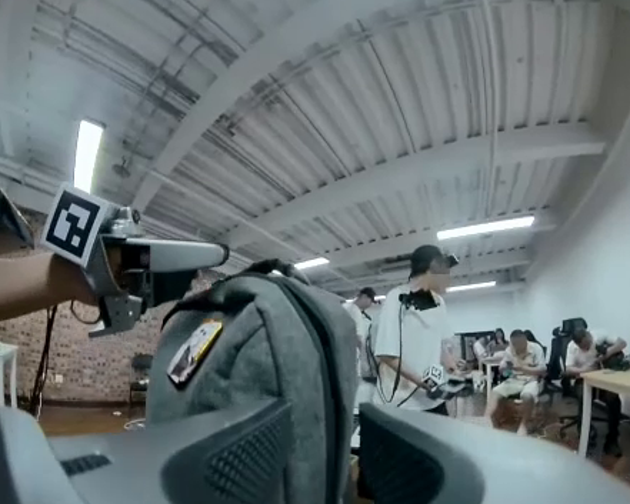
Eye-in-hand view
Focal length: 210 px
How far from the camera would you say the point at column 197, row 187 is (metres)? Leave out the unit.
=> 2.72
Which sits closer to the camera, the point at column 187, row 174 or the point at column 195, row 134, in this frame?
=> point at column 195, row 134
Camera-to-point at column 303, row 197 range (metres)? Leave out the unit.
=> 2.84
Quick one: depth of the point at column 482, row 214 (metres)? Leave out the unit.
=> 2.82
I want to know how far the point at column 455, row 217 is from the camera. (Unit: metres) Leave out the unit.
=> 2.99
